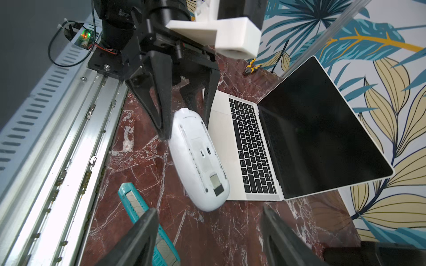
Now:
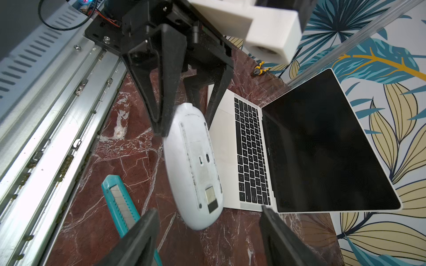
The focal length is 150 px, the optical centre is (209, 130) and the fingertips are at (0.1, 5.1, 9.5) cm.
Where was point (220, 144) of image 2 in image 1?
[220, 144]
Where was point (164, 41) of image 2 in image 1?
[154, 63]
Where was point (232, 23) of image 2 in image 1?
[205, 35]
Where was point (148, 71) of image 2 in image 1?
[148, 89]
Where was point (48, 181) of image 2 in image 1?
[73, 195]
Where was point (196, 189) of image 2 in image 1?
[201, 177]
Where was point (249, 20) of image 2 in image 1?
[214, 31]
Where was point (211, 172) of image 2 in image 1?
[213, 162]
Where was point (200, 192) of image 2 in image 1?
[205, 179]
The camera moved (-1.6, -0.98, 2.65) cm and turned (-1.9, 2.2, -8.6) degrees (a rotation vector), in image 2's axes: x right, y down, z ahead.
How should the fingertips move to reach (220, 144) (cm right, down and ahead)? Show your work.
Same point in image 1: (220, 144)
Lens distortion: small
Without the rotation = (220, 144) rotated by (1.9, -2.2, 8.6) degrees = (212, 140)
Shift in x = 212 - 220 = -8 px, too small to triangulate
Estimated depth ~ 35.2 cm
Right of the camera ~ 2.6 cm
Down from the camera ~ 3.0 cm
Offset = (right, down, depth) - fingertips = (2.6, 3.0, 35.2) - (0.1, 5.1, 9.5) = (2.5, -2.1, 25.7) cm
Between the fingers? no
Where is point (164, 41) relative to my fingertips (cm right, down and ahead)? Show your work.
Same point in image 1: (154, 63)
Lens distortion: small
Without the rotation = (154, 63) rotated by (1.9, -2.2, 8.6) degrees = (158, 48)
Shift in y = 48 - 41 = 7 px, too small to triangulate
Estimated depth ~ 10.5 cm
Right of the camera ~ -3.1 cm
Down from the camera ~ -5.8 cm
Offset = (right, down, depth) - fingertips = (-3.1, -5.8, 10.5) - (0.1, 5.1, 9.5) = (-3.2, -10.9, 1.0) cm
Between the fingers? no
